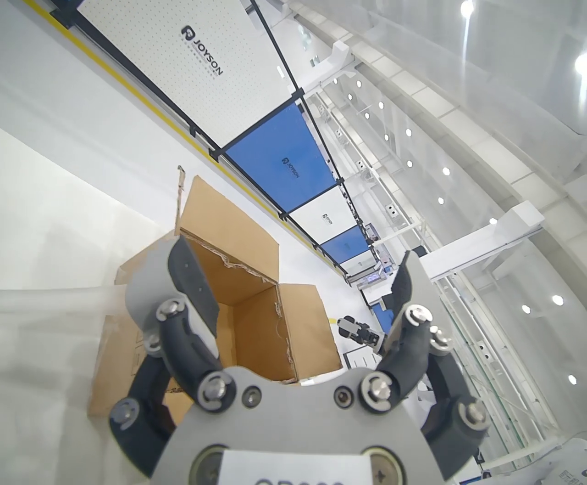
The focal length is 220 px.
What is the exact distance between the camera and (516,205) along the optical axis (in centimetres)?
442.9

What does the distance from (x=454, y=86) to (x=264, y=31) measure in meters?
4.950

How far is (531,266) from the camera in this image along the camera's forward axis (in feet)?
14.912

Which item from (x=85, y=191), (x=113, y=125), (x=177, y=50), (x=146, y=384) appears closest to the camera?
(x=146, y=384)

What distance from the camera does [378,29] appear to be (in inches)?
204.37

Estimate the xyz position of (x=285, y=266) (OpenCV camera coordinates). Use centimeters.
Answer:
(-14.9, 29.3, 276.5)

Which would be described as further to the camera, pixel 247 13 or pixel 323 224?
pixel 323 224

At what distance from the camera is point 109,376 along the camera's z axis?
0.875 ft

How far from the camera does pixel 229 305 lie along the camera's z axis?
2.016 ft

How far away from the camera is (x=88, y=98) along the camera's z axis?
1.224 metres

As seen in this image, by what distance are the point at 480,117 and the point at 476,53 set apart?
124.8cm

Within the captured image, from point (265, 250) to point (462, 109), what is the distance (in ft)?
21.108

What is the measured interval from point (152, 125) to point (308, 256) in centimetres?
280.1

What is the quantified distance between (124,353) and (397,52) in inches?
291.43

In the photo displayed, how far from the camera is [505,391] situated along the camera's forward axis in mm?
5061

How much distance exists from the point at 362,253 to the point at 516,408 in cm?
556.8

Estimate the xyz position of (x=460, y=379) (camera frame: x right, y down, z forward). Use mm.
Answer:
(56, 47, 72)

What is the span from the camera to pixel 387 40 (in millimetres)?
5173

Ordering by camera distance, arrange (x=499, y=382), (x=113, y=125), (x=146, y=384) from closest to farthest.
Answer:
1. (x=146, y=384)
2. (x=113, y=125)
3. (x=499, y=382)

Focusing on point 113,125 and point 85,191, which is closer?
point 85,191

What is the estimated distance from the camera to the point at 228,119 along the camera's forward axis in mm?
2119

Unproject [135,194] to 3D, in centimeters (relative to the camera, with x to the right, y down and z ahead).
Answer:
(-94.8, -27.8, 123.8)

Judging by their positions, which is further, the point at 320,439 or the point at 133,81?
the point at 133,81
